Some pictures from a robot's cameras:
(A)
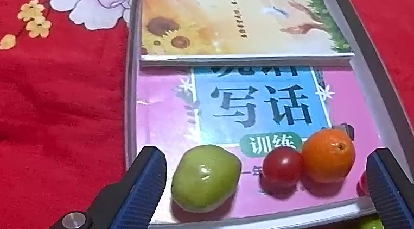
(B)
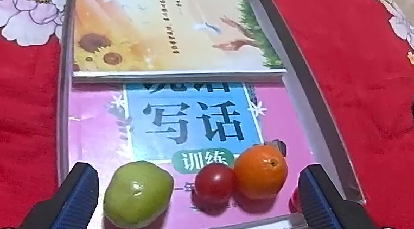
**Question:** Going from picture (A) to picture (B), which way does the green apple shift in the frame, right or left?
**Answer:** left

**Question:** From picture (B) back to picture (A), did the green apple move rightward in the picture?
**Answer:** yes

